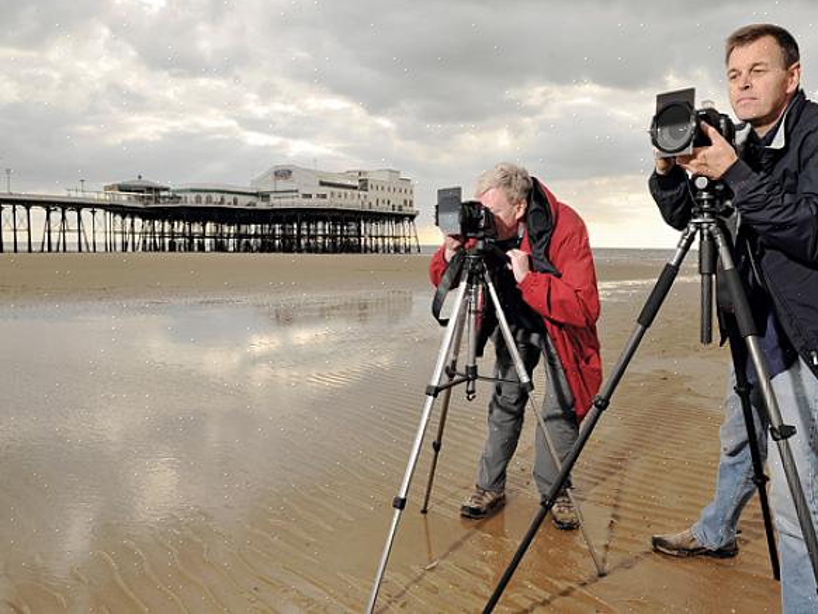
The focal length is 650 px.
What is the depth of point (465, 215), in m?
3.252
